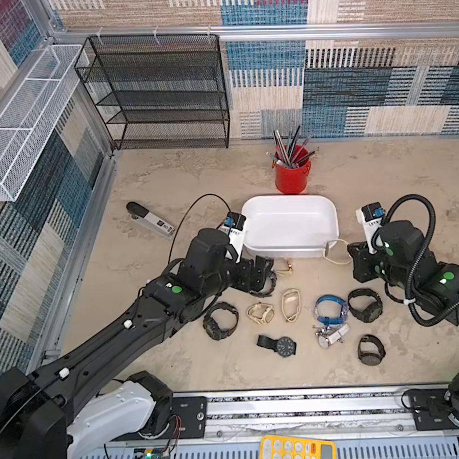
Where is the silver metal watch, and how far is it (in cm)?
(326, 336), 82.1 cm
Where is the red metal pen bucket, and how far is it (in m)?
(292, 179), 1.108 m
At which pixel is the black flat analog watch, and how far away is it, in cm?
(284, 346), 83.2 cm
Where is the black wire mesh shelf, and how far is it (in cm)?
(148, 91), 112.3 cm
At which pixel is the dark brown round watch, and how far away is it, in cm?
(368, 358), 79.9 cm
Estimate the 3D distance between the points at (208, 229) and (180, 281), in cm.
9.8
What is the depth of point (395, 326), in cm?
86.6
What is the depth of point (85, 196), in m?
1.142
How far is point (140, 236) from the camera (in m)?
1.020
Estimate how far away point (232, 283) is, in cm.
71.9
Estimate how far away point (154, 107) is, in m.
1.160
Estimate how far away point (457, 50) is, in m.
1.035
